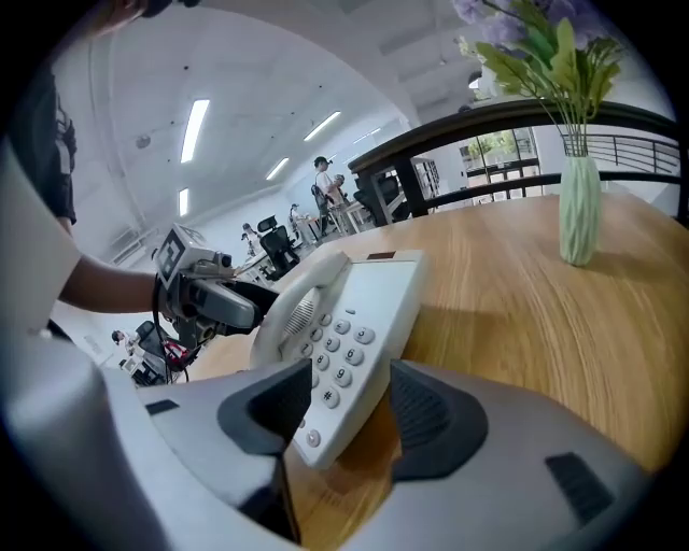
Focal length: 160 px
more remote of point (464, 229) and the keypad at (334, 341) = point (464, 229)
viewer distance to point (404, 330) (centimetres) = 12.6
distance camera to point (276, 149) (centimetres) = 396.2
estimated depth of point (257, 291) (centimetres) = 22.0
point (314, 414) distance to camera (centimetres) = 10.4
